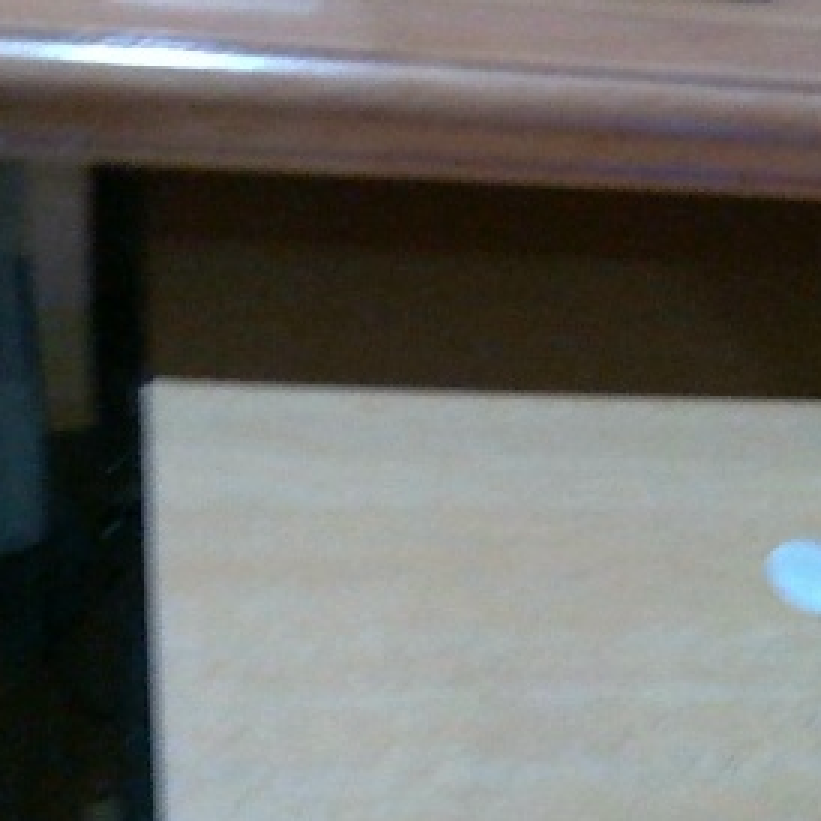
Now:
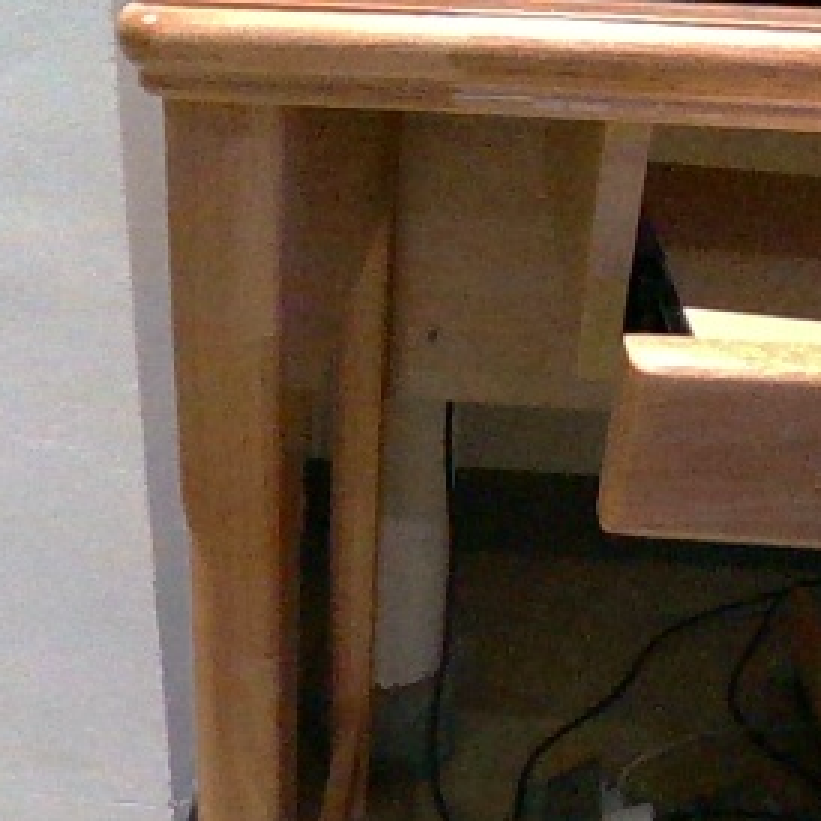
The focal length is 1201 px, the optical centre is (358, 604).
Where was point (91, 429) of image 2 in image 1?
out of view
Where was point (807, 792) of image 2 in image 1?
hidden
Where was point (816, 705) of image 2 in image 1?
hidden
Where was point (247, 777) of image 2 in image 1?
out of view
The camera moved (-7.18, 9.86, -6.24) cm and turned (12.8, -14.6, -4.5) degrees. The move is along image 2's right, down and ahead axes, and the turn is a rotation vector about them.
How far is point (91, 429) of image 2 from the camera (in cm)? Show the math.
In image 1: out of view, so can't triangulate
Estimated depth ≈ 72.7 cm
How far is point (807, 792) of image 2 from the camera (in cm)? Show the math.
In image 1: hidden, so can't triangulate
Estimated depth ≈ 112.7 cm
